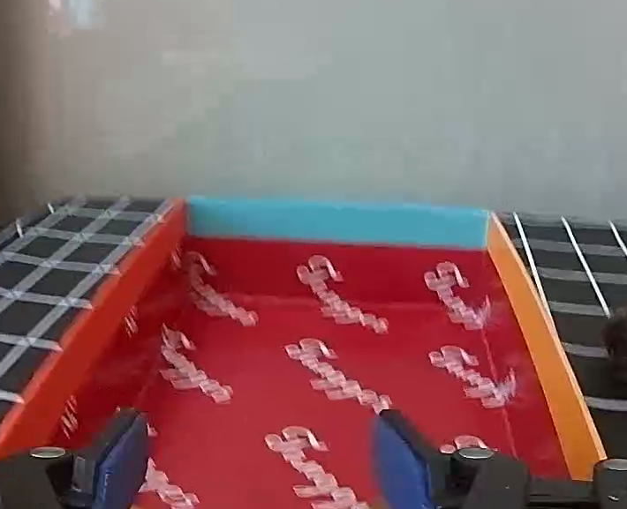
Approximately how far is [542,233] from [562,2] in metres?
0.185

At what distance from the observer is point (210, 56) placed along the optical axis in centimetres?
52.4

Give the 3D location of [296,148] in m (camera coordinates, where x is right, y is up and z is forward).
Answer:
(-0.014, 0.088, 0.544)

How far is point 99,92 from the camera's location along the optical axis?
54.7 cm

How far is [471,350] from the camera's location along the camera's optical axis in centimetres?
32.0

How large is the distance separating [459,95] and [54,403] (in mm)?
411

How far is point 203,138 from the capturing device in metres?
0.551

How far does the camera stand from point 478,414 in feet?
0.893

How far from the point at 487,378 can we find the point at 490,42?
0.302 metres

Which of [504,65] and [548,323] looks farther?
[504,65]

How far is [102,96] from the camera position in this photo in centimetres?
54.7

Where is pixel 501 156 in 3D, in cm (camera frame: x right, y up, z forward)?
(15.4, 8.0, 52.3)

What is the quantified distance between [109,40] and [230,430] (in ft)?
1.304

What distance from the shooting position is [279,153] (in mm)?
547

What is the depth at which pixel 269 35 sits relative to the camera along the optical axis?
1.681 feet

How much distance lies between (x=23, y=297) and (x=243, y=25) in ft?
0.928

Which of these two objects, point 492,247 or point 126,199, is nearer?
point 492,247

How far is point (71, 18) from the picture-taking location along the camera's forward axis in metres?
0.524

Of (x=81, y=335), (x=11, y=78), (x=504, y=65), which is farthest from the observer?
(x=11, y=78)

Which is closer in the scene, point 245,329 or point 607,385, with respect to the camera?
point 607,385

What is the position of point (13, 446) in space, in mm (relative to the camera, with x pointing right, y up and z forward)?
(-84, -55, 167)

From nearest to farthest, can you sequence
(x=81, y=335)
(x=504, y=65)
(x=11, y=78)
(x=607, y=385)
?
(x=81, y=335) < (x=607, y=385) < (x=504, y=65) < (x=11, y=78)

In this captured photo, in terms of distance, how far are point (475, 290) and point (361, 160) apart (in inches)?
8.56
